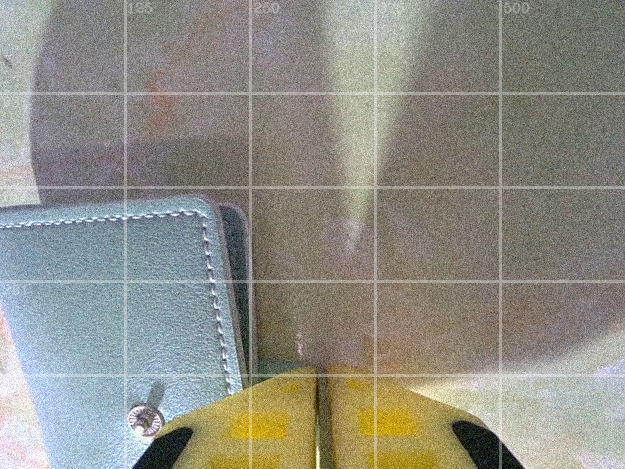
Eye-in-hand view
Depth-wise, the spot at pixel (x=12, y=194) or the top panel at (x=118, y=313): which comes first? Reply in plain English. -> The top panel at (x=118, y=313) sits closer.
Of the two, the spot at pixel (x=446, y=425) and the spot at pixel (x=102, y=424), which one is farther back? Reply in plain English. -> That's the spot at pixel (x=102, y=424).
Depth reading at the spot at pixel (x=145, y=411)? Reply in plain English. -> Depth: 9.5cm.
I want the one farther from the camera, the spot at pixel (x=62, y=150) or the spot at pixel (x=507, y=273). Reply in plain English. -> The spot at pixel (x=62, y=150) is deeper.
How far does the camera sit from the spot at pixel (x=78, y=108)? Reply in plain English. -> The depth is 9.8cm.
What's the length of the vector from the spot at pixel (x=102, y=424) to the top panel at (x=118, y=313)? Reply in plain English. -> Around 3.6cm.
